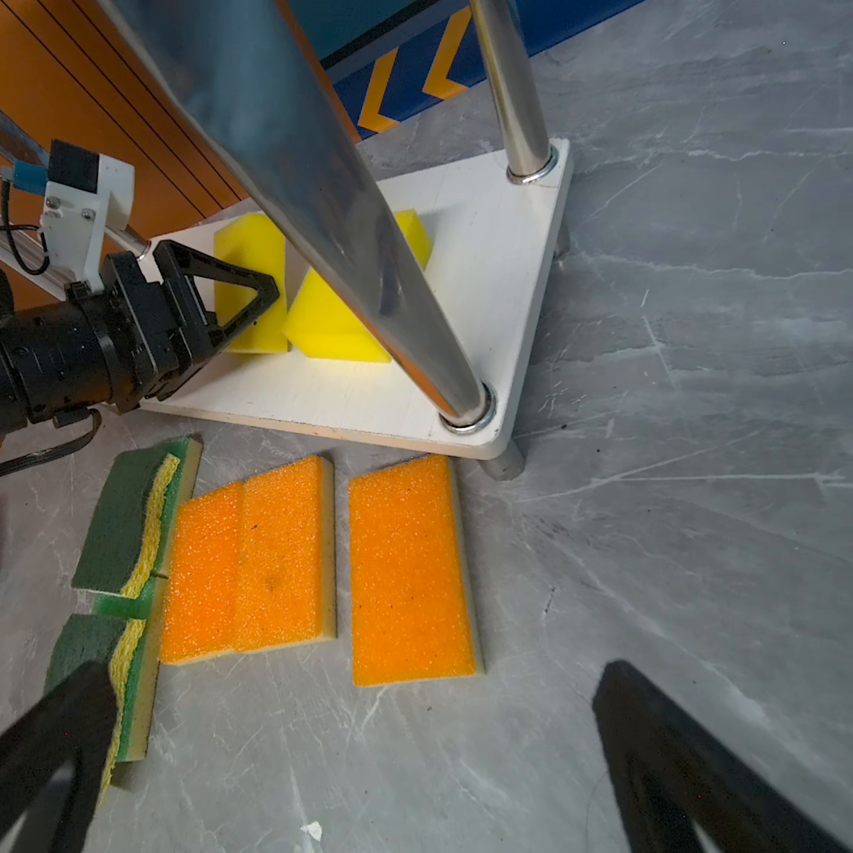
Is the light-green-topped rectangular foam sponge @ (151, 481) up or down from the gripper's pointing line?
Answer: Down.
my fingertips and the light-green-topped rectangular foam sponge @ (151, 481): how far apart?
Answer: About 35.1 centimetres.
